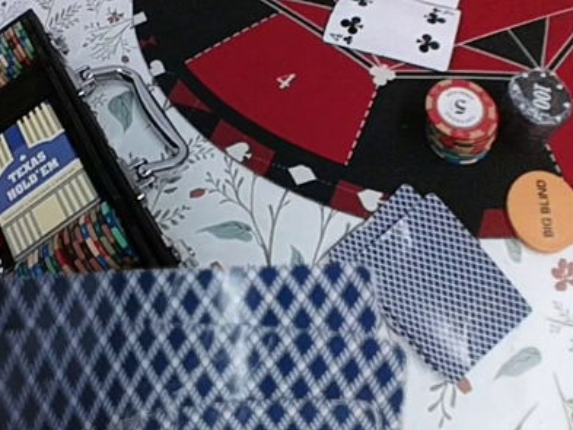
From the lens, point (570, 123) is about 28.3 cm away.
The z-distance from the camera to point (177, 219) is 28.6 cm.
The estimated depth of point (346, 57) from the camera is 31.6 cm.
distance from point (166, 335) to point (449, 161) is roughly 25.8 cm
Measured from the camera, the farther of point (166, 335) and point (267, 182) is point (267, 182).
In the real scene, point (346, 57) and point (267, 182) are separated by 10.3 cm, point to point.
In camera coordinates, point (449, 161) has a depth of 28.1 cm.
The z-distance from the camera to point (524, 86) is 26.0 cm.
